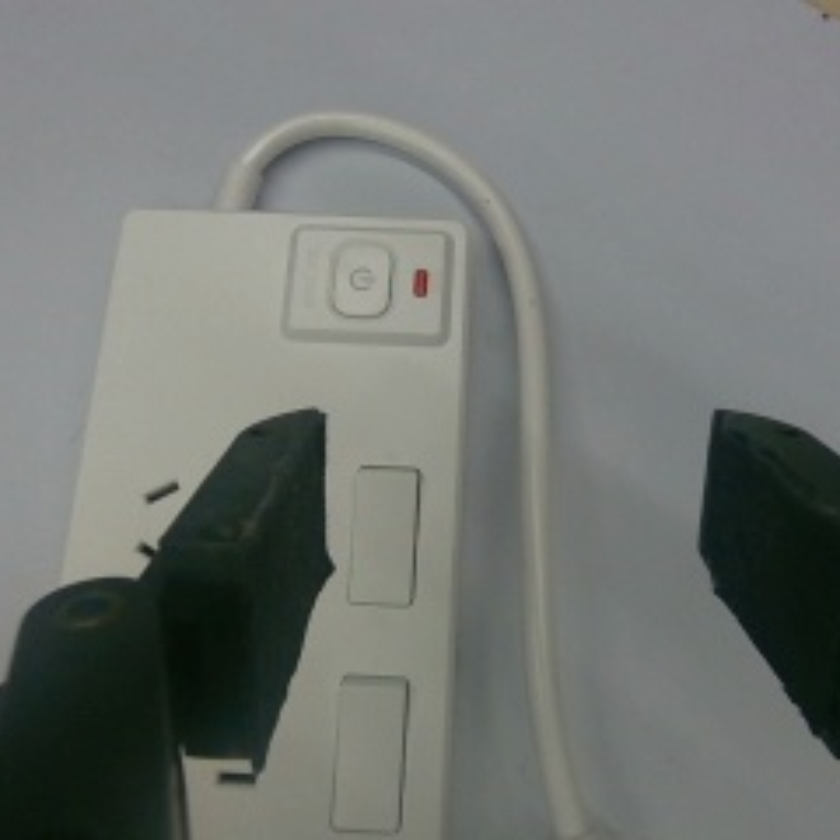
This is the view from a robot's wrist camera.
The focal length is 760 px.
Operator: Quick one: is the white power button at (362, 257) under 1in wide?
Robot: Yes.
Operator: Give me the range from the camera to the white power button at (362, 257). A rough figure will do. Tell me briefly.
Robot: That's 7in.
Operator: The switch at (372, 694) and the power strip at (281, 313): which one is nearer to the camera? Tell me briefly.
Robot: The switch, it seems.
